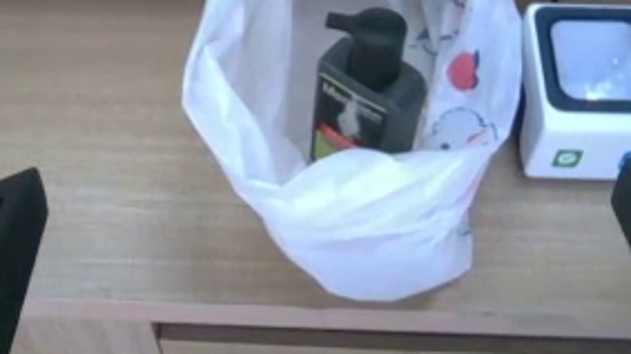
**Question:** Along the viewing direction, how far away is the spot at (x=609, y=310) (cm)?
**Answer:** About 47.0 cm.

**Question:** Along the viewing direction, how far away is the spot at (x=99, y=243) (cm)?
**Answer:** About 47.0 cm.

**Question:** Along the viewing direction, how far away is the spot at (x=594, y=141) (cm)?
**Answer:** About 49.8 cm.

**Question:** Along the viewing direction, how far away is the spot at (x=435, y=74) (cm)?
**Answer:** About 54.6 cm.

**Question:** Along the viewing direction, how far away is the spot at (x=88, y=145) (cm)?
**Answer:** About 51.7 cm.

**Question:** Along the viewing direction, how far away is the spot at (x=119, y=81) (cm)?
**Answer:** About 55.8 cm.

